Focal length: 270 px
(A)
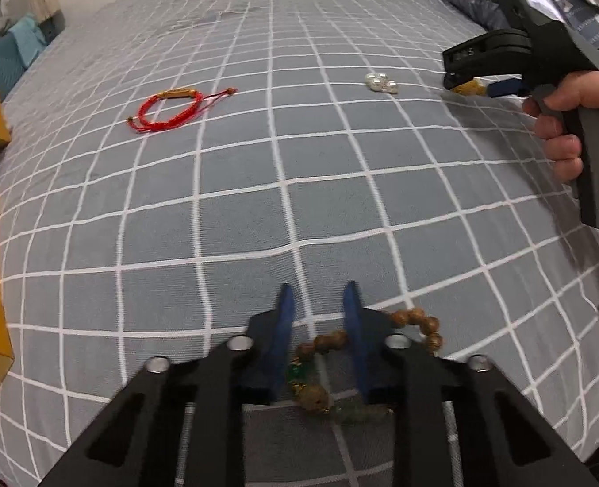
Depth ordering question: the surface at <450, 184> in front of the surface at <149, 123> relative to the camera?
yes
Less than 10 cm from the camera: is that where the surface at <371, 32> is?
no
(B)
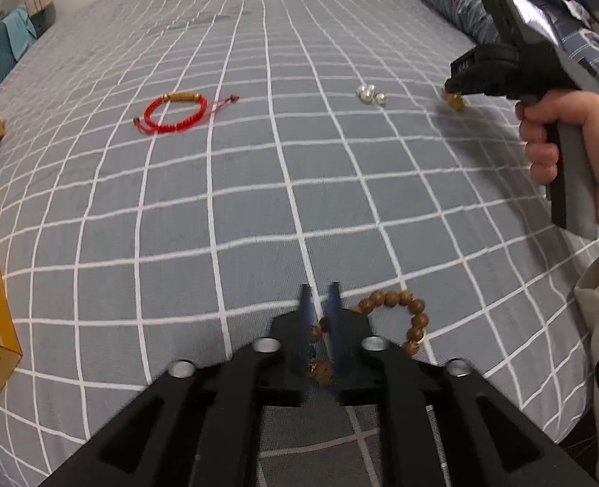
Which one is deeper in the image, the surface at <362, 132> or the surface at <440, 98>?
the surface at <440, 98>
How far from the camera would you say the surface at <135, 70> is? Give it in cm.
about 26.0 cm
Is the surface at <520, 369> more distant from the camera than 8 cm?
yes
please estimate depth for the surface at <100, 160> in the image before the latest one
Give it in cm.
about 16.6 cm
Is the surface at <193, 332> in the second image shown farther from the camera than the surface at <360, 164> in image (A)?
no
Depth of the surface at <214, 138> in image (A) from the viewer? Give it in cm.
about 16.6 cm
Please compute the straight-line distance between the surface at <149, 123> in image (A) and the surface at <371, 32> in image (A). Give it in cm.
about 33.5 cm
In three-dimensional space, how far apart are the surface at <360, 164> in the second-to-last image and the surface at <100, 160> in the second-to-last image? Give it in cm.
about 19.6 cm
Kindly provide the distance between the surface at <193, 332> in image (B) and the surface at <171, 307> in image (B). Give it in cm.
about 1.8 cm
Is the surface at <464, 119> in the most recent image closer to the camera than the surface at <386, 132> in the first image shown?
no
